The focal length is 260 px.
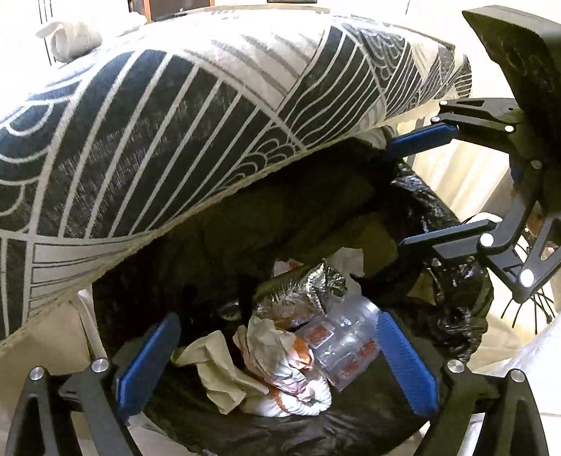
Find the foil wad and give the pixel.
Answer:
(299,291)

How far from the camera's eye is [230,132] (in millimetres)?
89

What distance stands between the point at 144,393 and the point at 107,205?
2.52 inches

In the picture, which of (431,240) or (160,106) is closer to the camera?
(160,106)

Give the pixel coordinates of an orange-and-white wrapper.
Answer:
(290, 371)

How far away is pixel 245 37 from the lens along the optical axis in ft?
0.246

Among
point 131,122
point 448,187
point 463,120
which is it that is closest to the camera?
point 131,122

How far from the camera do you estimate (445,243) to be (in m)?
0.112

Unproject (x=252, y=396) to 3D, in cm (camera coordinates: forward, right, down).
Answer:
(16.8, -2.1, 13.0)

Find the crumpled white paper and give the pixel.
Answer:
(215, 366)

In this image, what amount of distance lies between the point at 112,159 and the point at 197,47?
45 mm

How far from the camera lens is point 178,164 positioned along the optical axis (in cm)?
8.1

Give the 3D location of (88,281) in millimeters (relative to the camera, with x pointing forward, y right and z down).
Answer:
(85, -81, 22)

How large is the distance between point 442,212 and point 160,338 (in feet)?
0.620

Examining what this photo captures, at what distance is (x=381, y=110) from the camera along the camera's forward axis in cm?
17.1

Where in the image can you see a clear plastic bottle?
(344, 341)

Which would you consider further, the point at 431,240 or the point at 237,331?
the point at 237,331

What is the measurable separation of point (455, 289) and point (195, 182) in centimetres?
17.0

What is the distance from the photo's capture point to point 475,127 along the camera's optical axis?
5.27 inches

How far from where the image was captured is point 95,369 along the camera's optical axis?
0.186 ft

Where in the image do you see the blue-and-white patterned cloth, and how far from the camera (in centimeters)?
[144, 108], 6.2 centimeters

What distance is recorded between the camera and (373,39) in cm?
12.0

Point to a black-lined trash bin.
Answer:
(453, 316)
